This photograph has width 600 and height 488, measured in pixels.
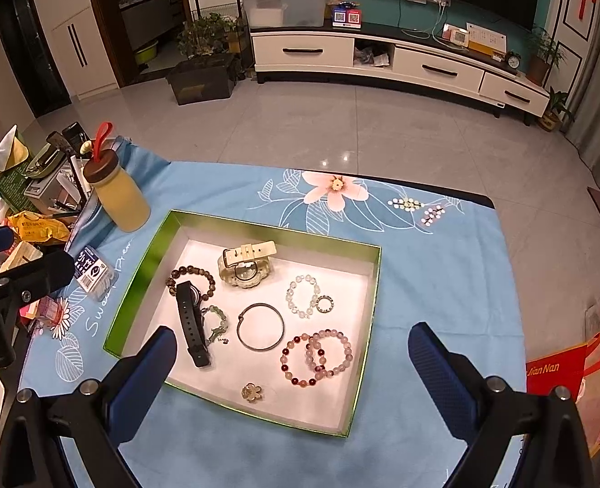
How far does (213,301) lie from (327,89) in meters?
1.58

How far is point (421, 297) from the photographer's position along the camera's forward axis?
34.3 cm

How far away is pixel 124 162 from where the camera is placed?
16.05 inches

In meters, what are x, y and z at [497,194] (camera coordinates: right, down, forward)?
(0.934, -0.236, 1.060)

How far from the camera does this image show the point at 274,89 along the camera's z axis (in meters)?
1.53

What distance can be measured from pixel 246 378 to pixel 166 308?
0.479 feet

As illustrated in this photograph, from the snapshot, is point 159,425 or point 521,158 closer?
point 159,425

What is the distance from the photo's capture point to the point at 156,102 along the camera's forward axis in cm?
158.2

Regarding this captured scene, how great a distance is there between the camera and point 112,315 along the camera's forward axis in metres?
0.34

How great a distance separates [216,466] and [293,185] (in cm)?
42.6

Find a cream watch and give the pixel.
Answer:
[247,265]

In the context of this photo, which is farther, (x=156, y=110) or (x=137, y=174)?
(x=156, y=110)

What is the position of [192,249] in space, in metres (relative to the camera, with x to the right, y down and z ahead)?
(-0.158, 0.008, 0.390)

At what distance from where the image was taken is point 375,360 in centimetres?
30.3

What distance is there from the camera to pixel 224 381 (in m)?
0.29

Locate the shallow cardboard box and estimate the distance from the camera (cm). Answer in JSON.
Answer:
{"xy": [143, 265], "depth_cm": 30.2}

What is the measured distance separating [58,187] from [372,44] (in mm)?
1722

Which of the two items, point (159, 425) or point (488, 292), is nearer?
point (159, 425)

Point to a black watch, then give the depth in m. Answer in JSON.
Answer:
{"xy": [190, 315], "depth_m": 0.307}

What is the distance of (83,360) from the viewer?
293 mm

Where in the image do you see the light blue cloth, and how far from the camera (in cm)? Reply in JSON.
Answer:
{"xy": [435, 270], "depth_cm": 36.4}
